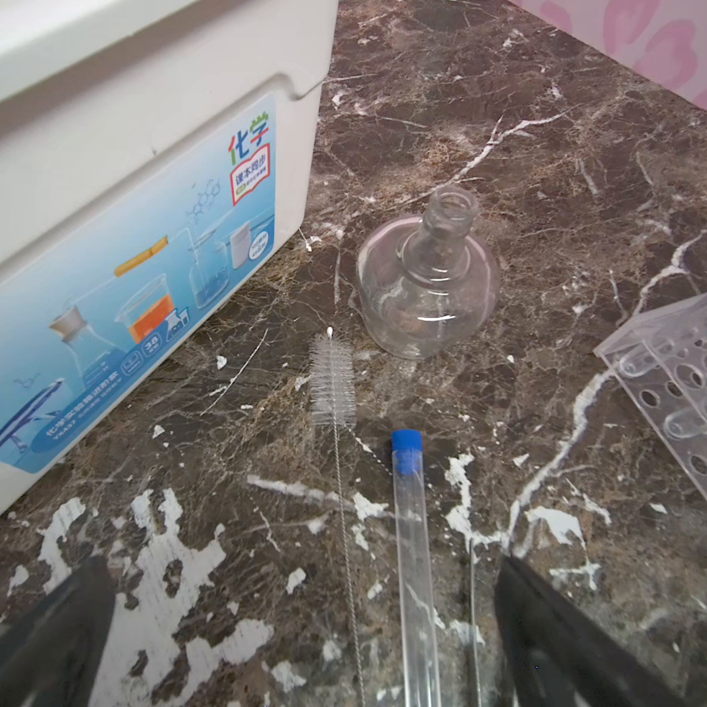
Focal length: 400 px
Which side of the white bin seen at (2, 158) do I nudge, right or left, so it ends up farther from the middle of the image?
a: right b: left
a
If the white bin seen at (2, 158) were shoved to the left across the picture, would it head toward the middle or the edge?
a: the edge b: the middle
a
